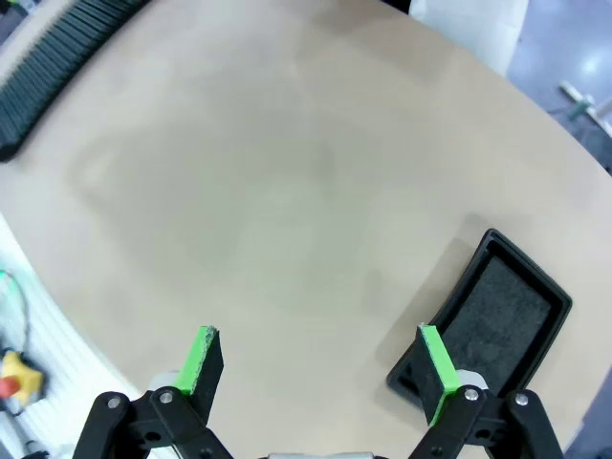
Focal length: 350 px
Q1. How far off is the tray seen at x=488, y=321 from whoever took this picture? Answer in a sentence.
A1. Relative to the camera, the tray seen at x=488, y=321 sits at a depth of 12.3 inches.

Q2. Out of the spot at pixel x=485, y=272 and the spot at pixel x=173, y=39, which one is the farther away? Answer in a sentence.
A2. Of the spot at pixel x=485, y=272 and the spot at pixel x=173, y=39, the camera is farther from the spot at pixel x=173, y=39.

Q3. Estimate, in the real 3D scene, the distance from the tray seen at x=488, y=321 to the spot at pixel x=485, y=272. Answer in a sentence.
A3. From the tray seen at x=488, y=321 to the spot at pixel x=485, y=272 it is 2.0 inches.

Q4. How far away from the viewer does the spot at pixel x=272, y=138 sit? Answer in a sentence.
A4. The spot at pixel x=272, y=138 has a depth from the camera of 14.5 inches.

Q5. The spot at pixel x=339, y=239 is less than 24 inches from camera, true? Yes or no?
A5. Yes.

